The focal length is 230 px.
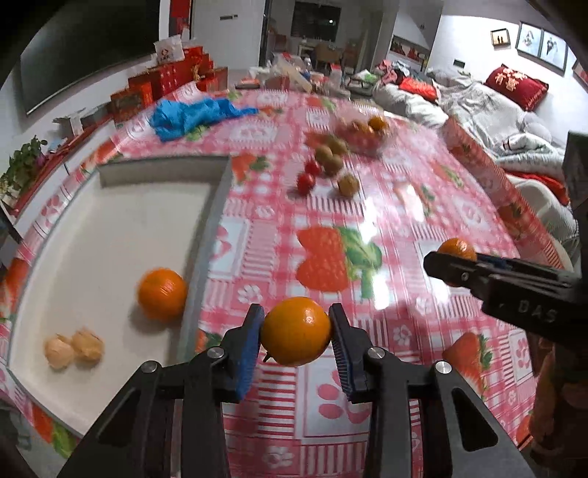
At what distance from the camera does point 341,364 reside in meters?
0.082

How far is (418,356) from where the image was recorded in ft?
0.511

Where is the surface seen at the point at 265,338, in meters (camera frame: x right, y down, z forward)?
(-0.014, 0.040, 0.099)

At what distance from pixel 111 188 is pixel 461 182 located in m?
0.615

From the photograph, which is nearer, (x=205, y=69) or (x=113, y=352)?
(x=113, y=352)

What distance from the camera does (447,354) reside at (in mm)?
156

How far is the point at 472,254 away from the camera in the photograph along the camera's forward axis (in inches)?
5.18

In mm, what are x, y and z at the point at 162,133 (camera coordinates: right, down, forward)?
(-248, -219, 326)

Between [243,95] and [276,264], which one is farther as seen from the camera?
[243,95]

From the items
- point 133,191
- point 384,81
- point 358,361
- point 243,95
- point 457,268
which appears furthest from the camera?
point 384,81

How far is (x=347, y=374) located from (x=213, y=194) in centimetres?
22.5

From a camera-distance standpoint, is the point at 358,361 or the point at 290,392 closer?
the point at 358,361

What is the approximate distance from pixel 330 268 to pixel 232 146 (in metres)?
0.244

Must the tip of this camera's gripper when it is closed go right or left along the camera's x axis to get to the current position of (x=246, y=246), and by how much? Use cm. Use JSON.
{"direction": "left", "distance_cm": 4.5}

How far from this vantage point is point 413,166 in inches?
14.01

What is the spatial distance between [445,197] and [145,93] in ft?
6.255

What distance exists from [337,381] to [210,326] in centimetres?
10.2

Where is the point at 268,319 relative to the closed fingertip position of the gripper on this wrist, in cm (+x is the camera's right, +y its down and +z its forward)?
(-1.3, -0.3, -2.7)

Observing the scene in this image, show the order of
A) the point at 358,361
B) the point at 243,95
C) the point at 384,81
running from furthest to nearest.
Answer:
the point at 384,81, the point at 243,95, the point at 358,361

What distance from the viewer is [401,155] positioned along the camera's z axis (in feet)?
1.225

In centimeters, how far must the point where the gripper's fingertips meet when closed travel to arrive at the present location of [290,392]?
6.2

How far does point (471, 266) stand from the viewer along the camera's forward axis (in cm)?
10.8

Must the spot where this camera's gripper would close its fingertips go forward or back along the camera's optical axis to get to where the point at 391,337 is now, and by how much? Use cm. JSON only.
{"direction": "forward", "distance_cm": 3.5}

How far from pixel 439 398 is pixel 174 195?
0.921 ft

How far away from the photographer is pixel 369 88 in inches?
72.76

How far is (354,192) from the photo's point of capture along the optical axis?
25.6cm

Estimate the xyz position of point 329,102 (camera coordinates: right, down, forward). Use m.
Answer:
(0.089, -0.402, 0.515)
